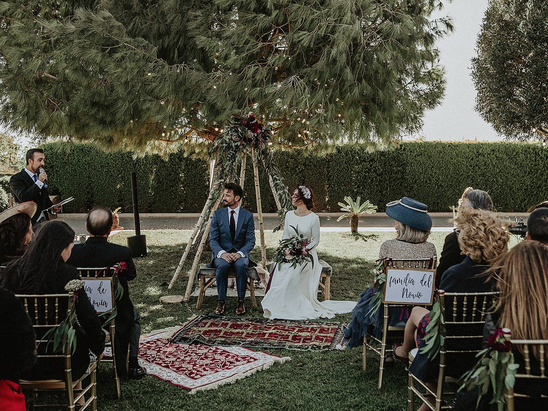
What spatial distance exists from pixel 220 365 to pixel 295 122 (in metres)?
4.75

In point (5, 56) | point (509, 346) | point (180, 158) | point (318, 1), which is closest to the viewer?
point (509, 346)

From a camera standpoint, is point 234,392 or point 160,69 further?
point 160,69

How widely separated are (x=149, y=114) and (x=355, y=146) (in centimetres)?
964

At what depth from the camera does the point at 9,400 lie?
274 centimetres

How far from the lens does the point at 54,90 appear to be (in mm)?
8210

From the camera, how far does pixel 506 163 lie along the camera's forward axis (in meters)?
17.9

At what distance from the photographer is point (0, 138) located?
1792cm

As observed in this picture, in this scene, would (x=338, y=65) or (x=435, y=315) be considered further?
(x=338, y=65)

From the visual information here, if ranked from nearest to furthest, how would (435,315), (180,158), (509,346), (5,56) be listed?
(509,346)
(435,315)
(5,56)
(180,158)

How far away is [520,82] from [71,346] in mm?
9855

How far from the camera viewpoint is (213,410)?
4184mm

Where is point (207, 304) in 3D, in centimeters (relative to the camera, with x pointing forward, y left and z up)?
(751, 93, -137)

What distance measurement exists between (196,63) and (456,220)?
4789mm

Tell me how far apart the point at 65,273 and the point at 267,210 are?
14306 mm

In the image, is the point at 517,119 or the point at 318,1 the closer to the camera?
the point at 318,1

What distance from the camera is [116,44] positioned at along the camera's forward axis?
738 cm

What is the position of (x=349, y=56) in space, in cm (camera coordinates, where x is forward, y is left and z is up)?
(724, -100, 200)

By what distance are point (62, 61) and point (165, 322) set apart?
397 centimetres

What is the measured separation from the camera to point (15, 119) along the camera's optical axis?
858 centimetres

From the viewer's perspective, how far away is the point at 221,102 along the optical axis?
7373 mm

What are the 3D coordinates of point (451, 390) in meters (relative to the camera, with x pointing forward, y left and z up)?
(4.41, -1.39, -1.45)

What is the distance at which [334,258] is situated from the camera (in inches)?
430
